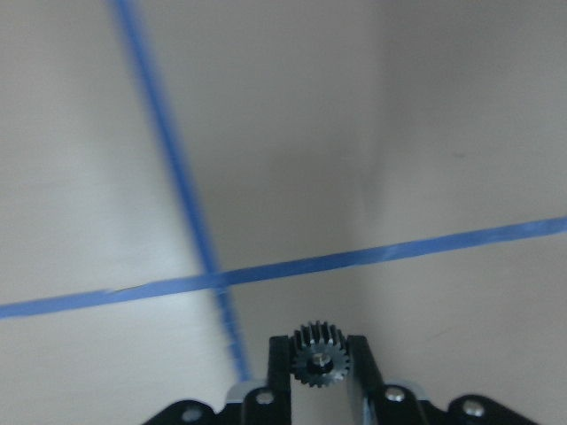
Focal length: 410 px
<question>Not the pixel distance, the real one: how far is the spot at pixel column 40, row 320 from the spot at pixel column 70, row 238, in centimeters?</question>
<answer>Roughly 5.3 cm in a straight line.</answer>
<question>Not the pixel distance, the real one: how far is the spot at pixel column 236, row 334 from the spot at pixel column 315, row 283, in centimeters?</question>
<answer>Roughly 5.4 cm in a straight line.</answer>
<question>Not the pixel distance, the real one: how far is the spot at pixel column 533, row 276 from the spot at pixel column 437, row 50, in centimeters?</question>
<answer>Roughly 13.5 cm in a straight line.</answer>
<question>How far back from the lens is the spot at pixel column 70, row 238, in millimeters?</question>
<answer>Roughly 207 mm from the viewpoint.</answer>
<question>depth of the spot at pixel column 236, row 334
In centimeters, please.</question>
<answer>Approximately 23.0 cm.</answer>
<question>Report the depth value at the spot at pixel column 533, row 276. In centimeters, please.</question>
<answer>Roughly 22.6 cm.</answer>
